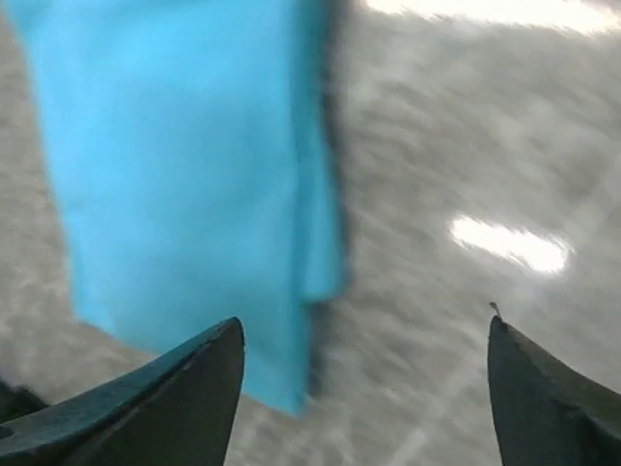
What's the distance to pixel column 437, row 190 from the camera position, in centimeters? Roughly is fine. Around 25 cm
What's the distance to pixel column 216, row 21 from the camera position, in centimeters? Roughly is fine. Around 28 cm
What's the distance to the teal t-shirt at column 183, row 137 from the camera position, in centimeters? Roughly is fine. Around 31 cm
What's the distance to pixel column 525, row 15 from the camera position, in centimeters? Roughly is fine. Around 21 cm
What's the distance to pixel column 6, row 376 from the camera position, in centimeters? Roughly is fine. Around 58 cm
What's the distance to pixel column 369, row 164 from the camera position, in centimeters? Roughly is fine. Around 27 cm
